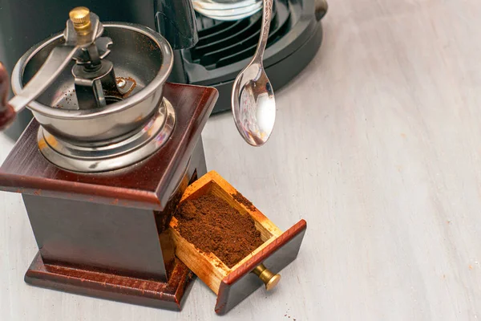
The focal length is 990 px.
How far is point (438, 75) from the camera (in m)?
0.81
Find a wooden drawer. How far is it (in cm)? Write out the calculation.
Position in the image: (252, 262)
Endpoints: (183, 197), (276, 283)
Apparent span = √((276 - 183)² + (283 - 197)²) = 127 px
True span ≈ 8.0 cm
Distance from the camera = focal length · true span / apparent span = 990 · 8.0 / 127 = 62.4 cm
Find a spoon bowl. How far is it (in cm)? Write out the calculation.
Position in the image: (254, 105)
Endpoints: (252, 63), (256, 145)
Apparent span = √((256 - 252)² + (145 - 63)²) = 82 px
True span ≈ 5.6 cm
Distance from the camera = focal length · true span / apparent span = 990 · 5.6 / 82 = 67.6 cm
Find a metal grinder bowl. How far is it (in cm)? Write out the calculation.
Position in the image: (118, 112)
Endpoints: (33, 112), (172, 62)
Apparent span = √((172 - 33)² + (112 - 62)²) = 148 px
True span ≈ 8.7 cm
Distance from the camera = focal length · true span / apparent span = 990 · 8.7 / 148 = 58.2 cm
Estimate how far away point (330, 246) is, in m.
0.68
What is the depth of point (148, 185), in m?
0.58
